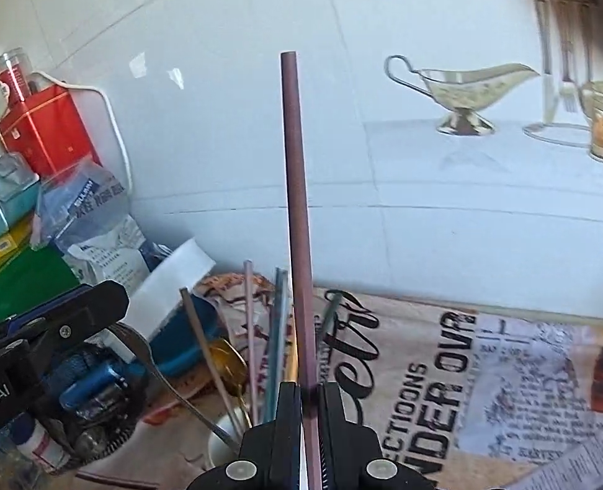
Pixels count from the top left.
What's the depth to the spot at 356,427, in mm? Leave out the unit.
90
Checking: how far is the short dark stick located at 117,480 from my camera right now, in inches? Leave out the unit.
14.8
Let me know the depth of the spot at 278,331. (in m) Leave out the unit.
0.296
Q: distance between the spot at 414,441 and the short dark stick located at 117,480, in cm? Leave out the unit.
36.7
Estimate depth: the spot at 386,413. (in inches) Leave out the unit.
15.0
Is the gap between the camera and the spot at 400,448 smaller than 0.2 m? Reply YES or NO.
NO
